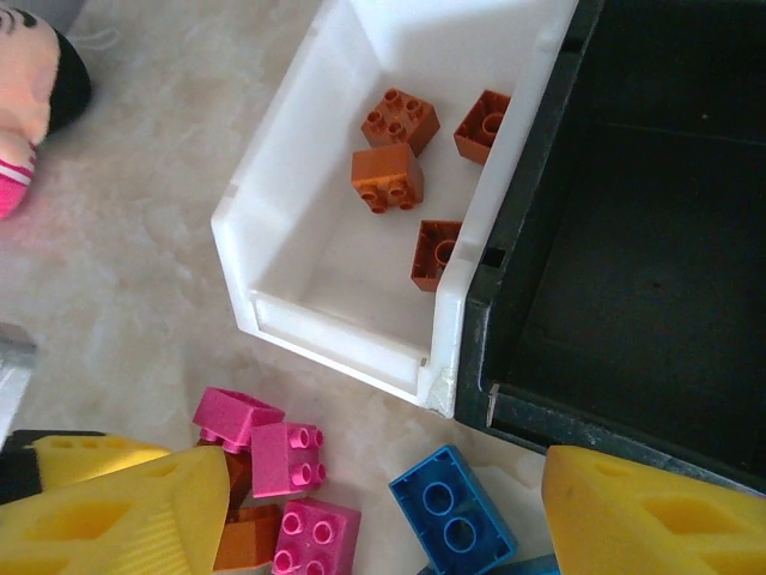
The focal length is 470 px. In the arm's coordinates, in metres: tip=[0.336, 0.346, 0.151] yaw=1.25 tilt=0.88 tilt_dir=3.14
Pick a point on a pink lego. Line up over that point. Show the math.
Pink lego: at (317, 533)
Going straight down, the gripper lands at: (491, 472)
Offset right in the picture ~ -0.075 m
Offset up in the picture ~ -0.026 m
Picture right, in the arm's axes = (cos(yaw), sin(yaw)) = (cos(1.25), sin(1.25)) = (0.315, 0.949)
Picture up, in the arm's axes = (-sin(yaw), cos(yaw)) = (-0.949, 0.315)
Move = offset right * picture right + offset up * picture up = -0.075 * (0.315, 0.949) + (-0.026) * (-0.949, 0.315) = (0.001, -0.079) m
Target = tip + move = (0.336, 0.346) + (0.001, -0.079) = (0.337, 0.267) m
Length of the move = sqrt(0.001**2 + (-0.079)**2) = 0.079 m
Lined up already (within 0.02 m)? 0.079 >= 0.02, so no
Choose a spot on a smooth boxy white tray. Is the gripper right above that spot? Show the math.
Smooth boxy white tray: at (317, 266)
Going straight down, the gripper lands at: (491, 472)
Offset right in the picture ~ -0.089 m
Offset up in the picture ~ 0.113 m
Picture right, in the arm's axes = (cos(yaw), sin(yaw)) = (cos(1.25), sin(1.25)) = (0.315, 0.949)
Picture up, in the arm's axes = (-sin(yaw), cos(yaw)) = (-0.949, 0.315)
Move = offset right * picture right + offset up * picture up = -0.089 * (0.315, 0.949) + 0.113 * (-0.949, 0.315) = (-0.135, -0.049) m
Target = tip + move = (0.336, 0.346) + (-0.135, -0.049) = (0.201, 0.297) m
Length of the move = sqrt((-0.135)**2 + (-0.049)**2) = 0.144 m
Lined up (within 0.02 m)? 0.144 >= 0.02, so no
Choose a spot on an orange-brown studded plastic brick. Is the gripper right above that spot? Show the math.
Orange-brown studded plastic brick: at (474, 137)
Going straight down, the gripper lands at: (491, 472)
Offset right in the picture ~ 0.009 m (measured parallel to the ground, though from here the point appears left of the landing spot)
Offset up in the picture ~ 0.167 m
Picture right, in the arm's axes = (cos(yaw), sin(yaw)) = (cos(1.25), sin(1.25)) = (0.315, 0.949)
Picture up, in the arm's axes = (-sin(yaw), cos(yaw)) = (-0.949, 0.315)
Move = offset right * picture right + offset up * picture up = 0.009 * (0.315, 0.949) + 0.167 * (-0.949, 0.315) = (-0.156, 0.061) m
Target = tip + move = (0.336, 0.346) + (-0.156, 0.061) = (0.180, 0.407) m
Length of the move = sqrt((-0.156)**2 + 0.061**2) = 0.168 m
Lined up (within 0.02 m)? 0.168 >= 0.02, so no
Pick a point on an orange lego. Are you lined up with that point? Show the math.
Orange lego: at (387, 174)
Going straight down, the gripper lands at: (491, 472)
Offset right in the picture ~ -0.035 m
Offset up in the picture ~ 0.142 m
Picture right, in the arm's axes = (cos(yaw), sin(yaw)) = (cos(1.25), sin(1.25)) = (0.315, 0.949)
Picture up, in the arm's axes = (-sin(yaw), cos(yaw)) = (-0.949, 0.315)
Move = offset right * picture right + offset up * picture up = -0.035 * (0.315, 0.949) + 0.142 * (-0.949, 0.315) = (-0.146, 0.012) m
Target = tip + move = (0.336, 0.346) + (-0.146, 0.012) = (0.190, 0.358) m
Length of the move = sqrt((-0.146)**2 + 0.012**2) = 0.146 m
Lined up (within 0.02 m)? 0.146 >= 0.02, so no
